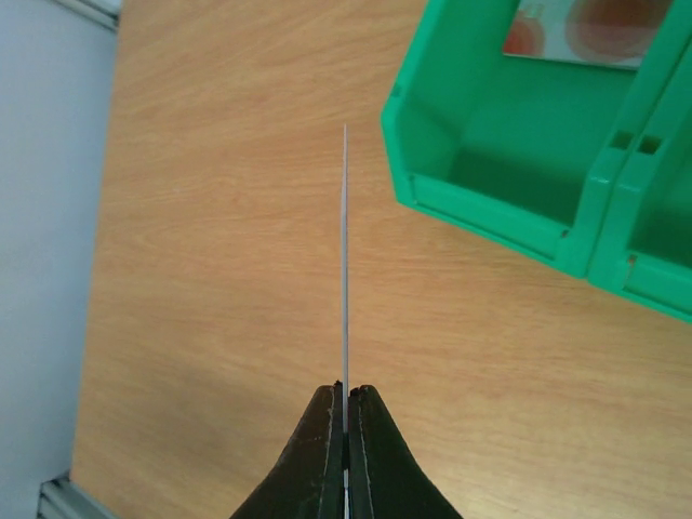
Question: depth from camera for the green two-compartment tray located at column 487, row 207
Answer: 226 mm

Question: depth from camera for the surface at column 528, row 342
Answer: 249 mm

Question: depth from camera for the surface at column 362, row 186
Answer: 332 mm

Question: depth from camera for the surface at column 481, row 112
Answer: 277 mm

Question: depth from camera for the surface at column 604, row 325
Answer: 226 mm

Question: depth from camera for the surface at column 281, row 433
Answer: 359 mm

